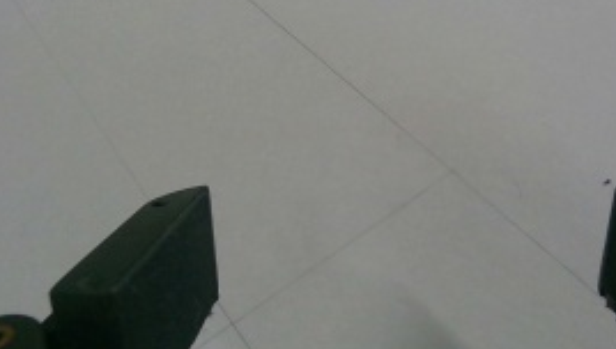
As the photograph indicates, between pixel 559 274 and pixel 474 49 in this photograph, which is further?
pixel 474 49

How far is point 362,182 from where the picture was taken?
18.2 centimetres

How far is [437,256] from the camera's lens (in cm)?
16.1

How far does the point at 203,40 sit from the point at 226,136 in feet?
0.207

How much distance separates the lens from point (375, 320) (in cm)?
15.0

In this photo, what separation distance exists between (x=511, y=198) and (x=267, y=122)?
3.87 inches

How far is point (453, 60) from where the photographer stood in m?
0.217

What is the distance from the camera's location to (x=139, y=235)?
80mm

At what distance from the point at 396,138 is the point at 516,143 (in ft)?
0.152

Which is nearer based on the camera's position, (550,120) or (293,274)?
(293,274)

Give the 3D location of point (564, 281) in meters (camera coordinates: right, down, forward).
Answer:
(0.082, 0.034, 0.150)

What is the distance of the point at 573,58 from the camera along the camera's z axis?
8.33 inches

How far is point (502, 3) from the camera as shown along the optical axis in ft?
0.786

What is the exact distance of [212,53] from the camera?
23.3cm

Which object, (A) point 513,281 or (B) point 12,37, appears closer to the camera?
(A) point 513,281

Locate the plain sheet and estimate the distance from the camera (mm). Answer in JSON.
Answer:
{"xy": [359, 83], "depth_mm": 213}

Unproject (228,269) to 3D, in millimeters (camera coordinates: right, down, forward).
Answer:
(-25, 31, 166)

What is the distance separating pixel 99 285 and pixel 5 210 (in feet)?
0.479
